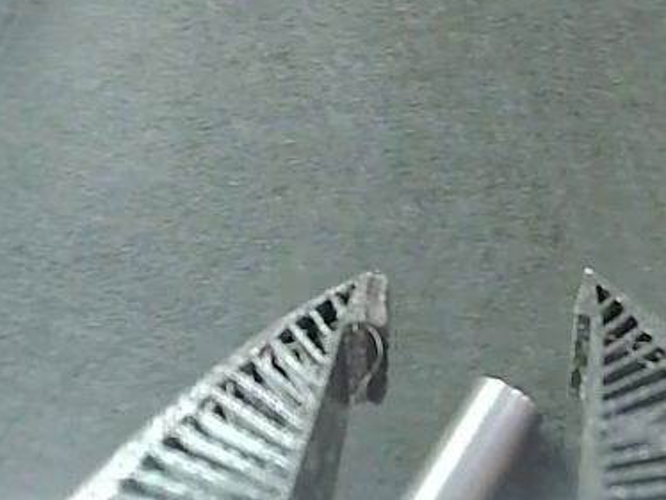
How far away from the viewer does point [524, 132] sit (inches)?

8.7 inches

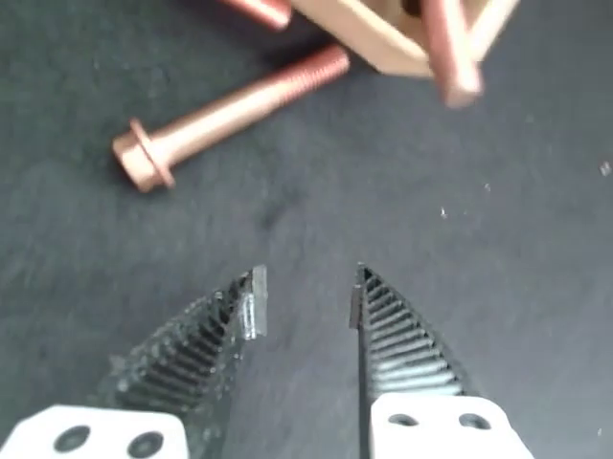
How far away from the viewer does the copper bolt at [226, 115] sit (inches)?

5.6 inches

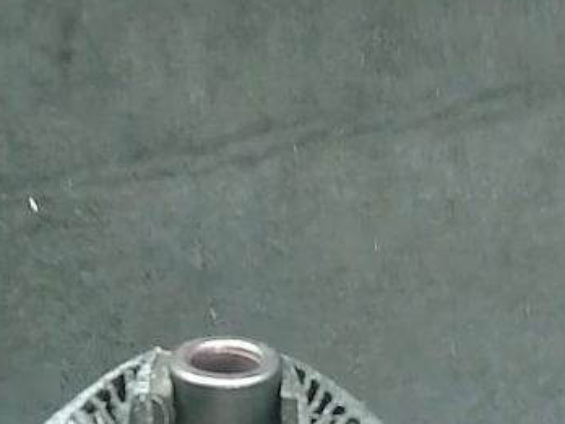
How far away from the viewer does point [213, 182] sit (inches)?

9.9 inches

